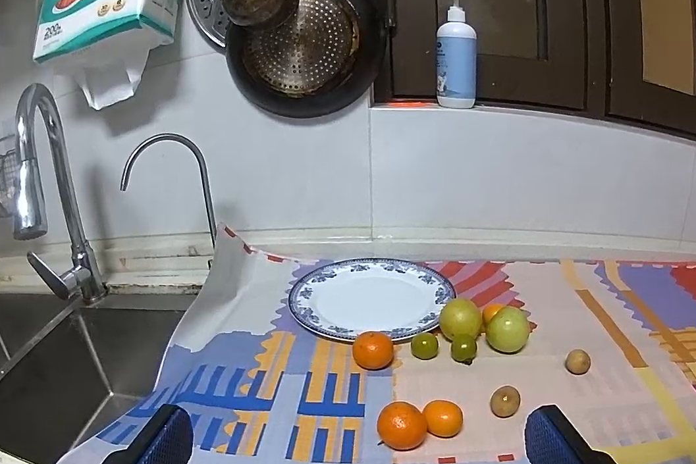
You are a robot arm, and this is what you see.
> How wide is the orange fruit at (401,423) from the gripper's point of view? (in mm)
39 mm
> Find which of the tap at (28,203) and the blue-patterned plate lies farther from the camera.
the blue-patterned plate
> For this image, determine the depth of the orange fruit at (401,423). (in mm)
305 mm
